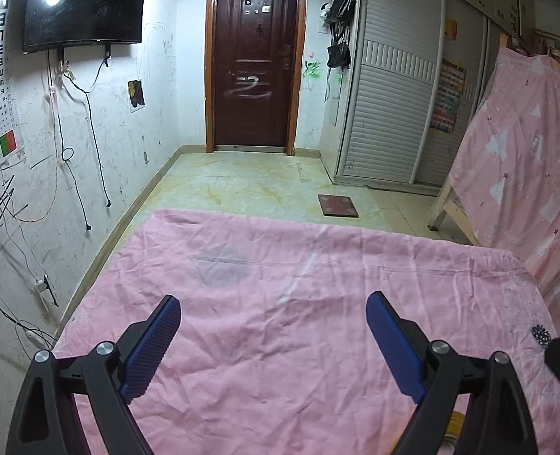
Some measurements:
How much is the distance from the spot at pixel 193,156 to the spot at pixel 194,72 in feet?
2.8
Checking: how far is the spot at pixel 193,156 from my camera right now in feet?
7.6
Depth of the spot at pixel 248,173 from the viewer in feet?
6.8
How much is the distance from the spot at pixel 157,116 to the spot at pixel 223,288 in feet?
6.6
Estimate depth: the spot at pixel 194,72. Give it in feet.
6.3
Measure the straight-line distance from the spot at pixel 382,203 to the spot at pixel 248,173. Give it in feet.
3.8
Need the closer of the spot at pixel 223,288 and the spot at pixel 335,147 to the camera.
spot at pixel 223,288
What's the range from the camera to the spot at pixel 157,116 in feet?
5.6
